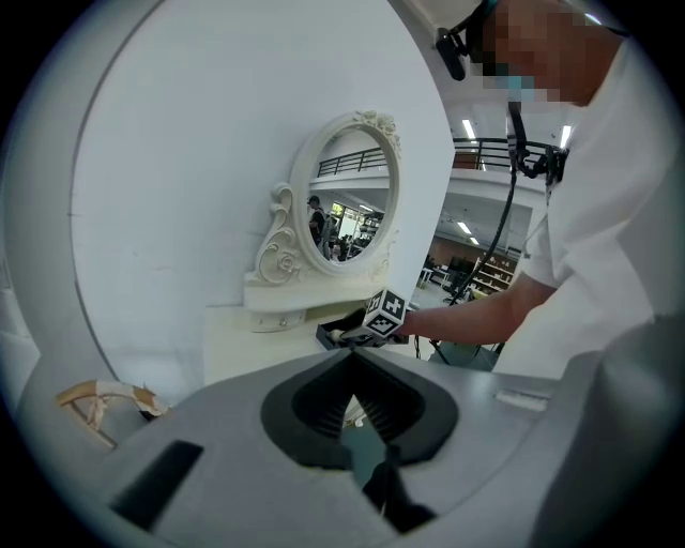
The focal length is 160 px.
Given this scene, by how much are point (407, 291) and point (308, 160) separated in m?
1.237

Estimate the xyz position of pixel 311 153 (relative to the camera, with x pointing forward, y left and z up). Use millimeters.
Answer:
(440, 108, 382)

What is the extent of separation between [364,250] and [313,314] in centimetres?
42.0

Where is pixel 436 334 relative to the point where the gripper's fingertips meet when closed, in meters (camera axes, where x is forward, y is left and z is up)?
(0.217, -0.199, -0.088)

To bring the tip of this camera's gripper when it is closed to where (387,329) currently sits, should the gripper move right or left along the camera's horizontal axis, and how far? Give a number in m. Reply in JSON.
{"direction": "right", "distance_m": 0.086}

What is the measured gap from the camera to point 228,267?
46.5 centimetres

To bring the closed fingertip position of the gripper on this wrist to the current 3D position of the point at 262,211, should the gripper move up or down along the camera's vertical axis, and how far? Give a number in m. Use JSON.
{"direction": "up", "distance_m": 0.255}

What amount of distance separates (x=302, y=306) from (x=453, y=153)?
5.729 ft

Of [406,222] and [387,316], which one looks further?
[406,222]

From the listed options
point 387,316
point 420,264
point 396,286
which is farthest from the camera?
point 420,264

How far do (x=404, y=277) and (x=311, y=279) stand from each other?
811 millimetres

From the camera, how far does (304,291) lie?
0.591 metres

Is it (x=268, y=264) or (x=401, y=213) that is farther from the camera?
(x=401, y=213)

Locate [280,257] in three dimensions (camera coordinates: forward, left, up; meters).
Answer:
(0.508, 0.214, 0.051)

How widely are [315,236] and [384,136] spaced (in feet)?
1.761

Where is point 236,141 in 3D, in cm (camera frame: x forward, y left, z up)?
(33.9, 32.3, 38.6)

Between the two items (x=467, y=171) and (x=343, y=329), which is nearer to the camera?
(x=343, y=329)

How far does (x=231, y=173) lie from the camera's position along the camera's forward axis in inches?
14.69

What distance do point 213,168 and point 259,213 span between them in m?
0.198

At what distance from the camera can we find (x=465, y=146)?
262.8cm

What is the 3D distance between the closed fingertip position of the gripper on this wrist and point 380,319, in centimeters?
23.5

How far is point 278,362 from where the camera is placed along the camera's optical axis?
1.209 ft

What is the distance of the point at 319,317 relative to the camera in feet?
2.044

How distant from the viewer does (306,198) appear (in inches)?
19.19

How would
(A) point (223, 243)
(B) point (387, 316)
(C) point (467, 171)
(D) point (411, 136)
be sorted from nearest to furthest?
(B) point (387, 316) < (A) point (223, 243) < (D) point (411, 136) < (C) point (467, 171)

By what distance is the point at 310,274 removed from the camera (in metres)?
0.624

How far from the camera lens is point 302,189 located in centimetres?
46.5
